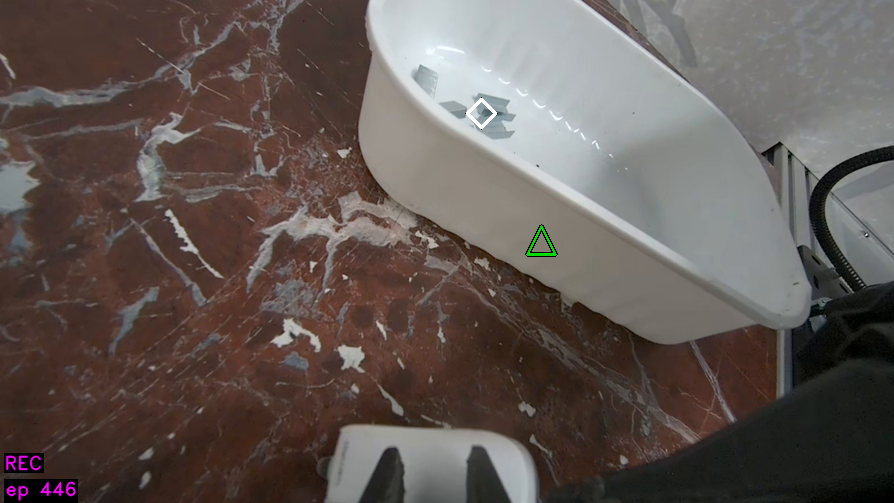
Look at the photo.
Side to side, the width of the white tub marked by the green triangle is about 216 mm.
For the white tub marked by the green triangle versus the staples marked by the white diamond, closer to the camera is the white tub.
